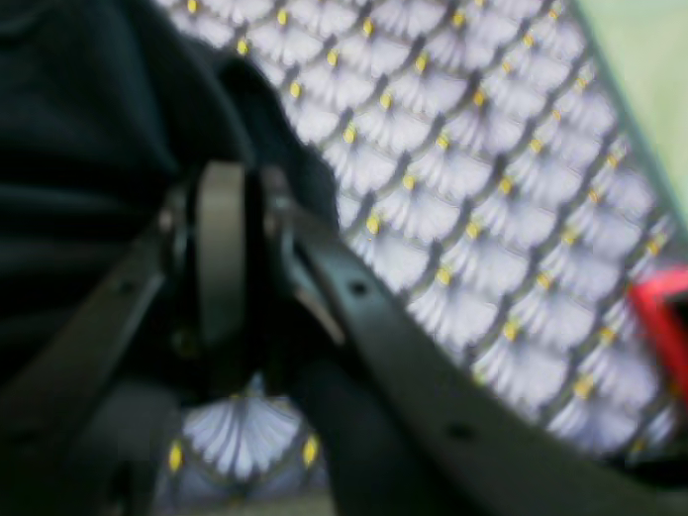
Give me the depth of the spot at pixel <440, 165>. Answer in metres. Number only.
0.221
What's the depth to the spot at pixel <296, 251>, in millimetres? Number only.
94
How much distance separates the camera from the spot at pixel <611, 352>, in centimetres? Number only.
21.2
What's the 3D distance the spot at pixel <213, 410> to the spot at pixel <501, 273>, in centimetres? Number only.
11.5
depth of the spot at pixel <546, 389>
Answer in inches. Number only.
7.7
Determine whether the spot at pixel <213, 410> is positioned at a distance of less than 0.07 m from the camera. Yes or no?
No
